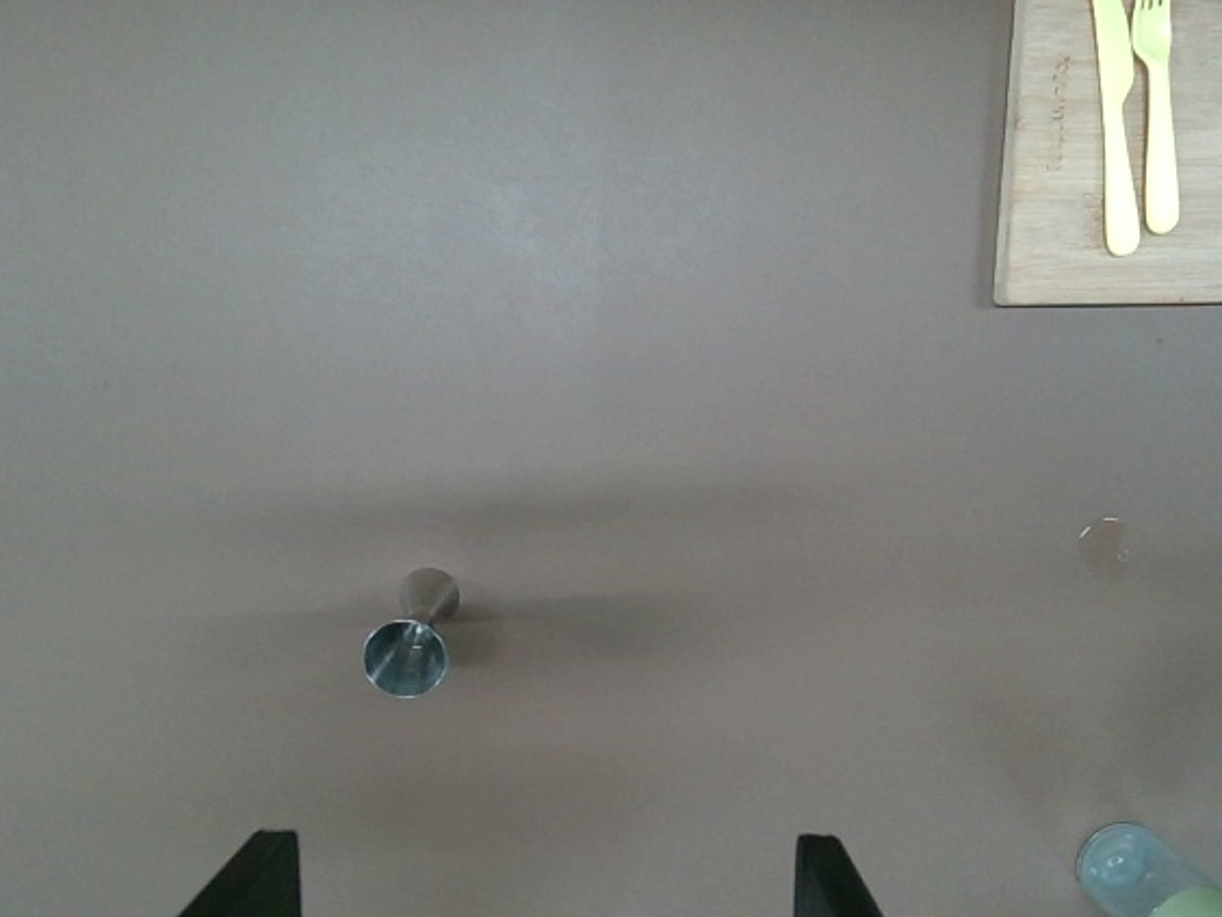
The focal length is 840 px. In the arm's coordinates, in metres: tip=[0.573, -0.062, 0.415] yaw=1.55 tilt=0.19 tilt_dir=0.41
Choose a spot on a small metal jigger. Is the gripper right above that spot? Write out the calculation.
Small metal jigger: pixel (410, 644)
Going straight down, the gripper lands at: (541, 463)
Offset right in the picture: about -0.082 m
Offset up in the picture: about -0.092 m
Picture right, in the arm's axes = (cos(yaw), sin(yaw)) = (cos(1.55), sin(1.55)) = (0.021, 1.000)
Picture up, in the arm's axes = (-sin(yaw), cos(yaw)) = (-1.000, 0.021)
Move = offset right * picture right + offset up * picture up = -0.082 * (0.021, 1.000) + (-0.092) * (-1.000, 0.021) = (0.090, -0.084) m
Goal = tip + move = (0.573, -0.062) + (0.090, -0.084) = (0.663, -0.146) m
Distance to move = sqrt(0.090^2 + (-0.084)^2) = 0.123 m
Lined up (within 0.02 m)? 0.123 >= 0.02, so no
